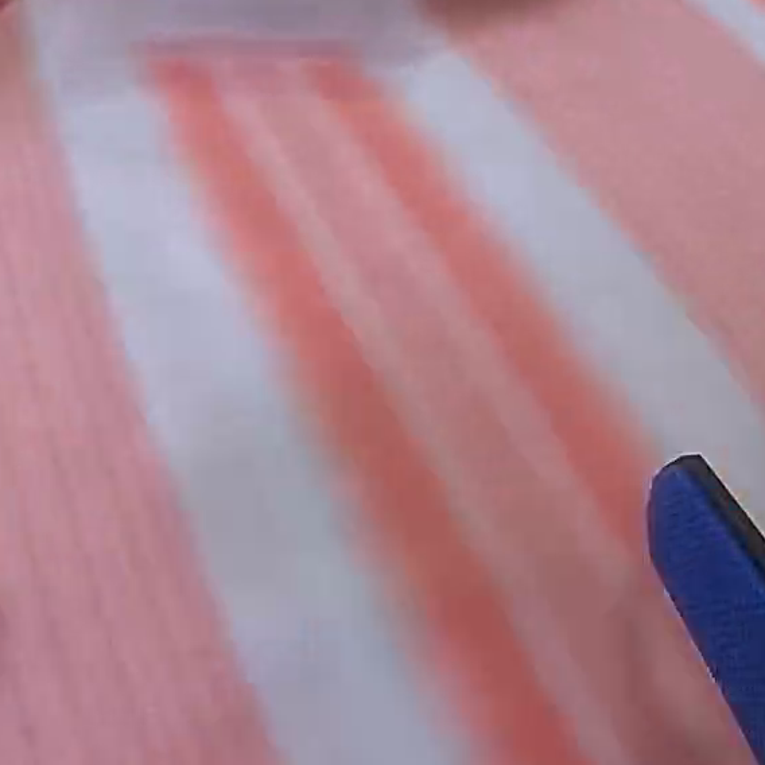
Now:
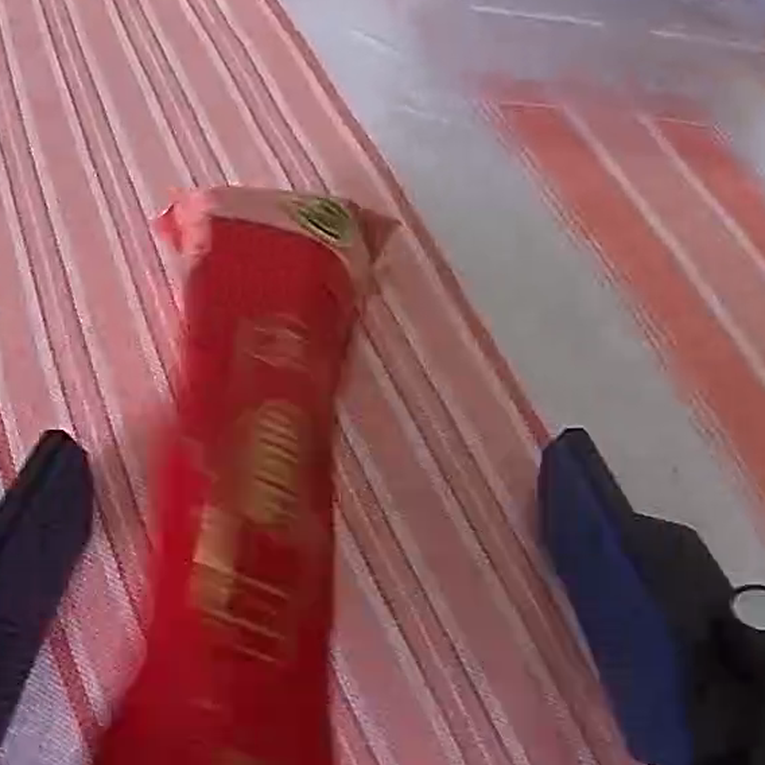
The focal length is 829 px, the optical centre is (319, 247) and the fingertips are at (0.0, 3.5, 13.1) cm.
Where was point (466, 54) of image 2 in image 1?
[122, 24]
